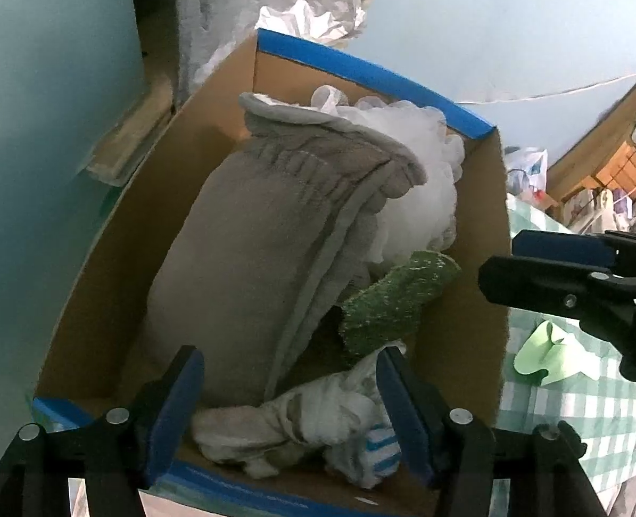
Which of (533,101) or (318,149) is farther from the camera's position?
(533,101)

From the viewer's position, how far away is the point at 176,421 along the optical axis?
7.8 cm

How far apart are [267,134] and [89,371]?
0.544ft

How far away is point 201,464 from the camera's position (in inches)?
5.19

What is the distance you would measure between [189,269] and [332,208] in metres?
0.07

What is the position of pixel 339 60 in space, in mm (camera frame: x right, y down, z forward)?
(21, -163, 234)

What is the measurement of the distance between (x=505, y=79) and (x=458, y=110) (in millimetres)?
1142

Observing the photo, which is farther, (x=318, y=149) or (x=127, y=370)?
(x=127, y=370)

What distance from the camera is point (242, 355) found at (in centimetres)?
17.3

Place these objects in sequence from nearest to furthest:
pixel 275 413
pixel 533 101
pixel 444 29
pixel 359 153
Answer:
pixel 359 153, pixel 275 413, pixel 444 29, pixel 533 101

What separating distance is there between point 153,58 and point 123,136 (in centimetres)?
12.3

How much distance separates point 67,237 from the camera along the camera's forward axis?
228 millimetres

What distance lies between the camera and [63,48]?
0.13 metres

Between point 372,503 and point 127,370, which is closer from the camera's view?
point 372,503

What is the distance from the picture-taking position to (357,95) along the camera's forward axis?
0.845 feet

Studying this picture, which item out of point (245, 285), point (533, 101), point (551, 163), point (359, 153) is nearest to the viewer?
point (359, 153)

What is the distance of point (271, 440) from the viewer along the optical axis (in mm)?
168

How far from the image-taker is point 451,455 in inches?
2.52

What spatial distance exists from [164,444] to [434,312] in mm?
229

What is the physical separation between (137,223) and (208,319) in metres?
0.07

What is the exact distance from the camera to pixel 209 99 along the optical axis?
0.20 m

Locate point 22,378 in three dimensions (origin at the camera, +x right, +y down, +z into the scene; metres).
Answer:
(-0.268, 0.111, 0.190)

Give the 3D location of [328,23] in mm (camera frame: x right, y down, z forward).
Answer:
(25, -362, 407)
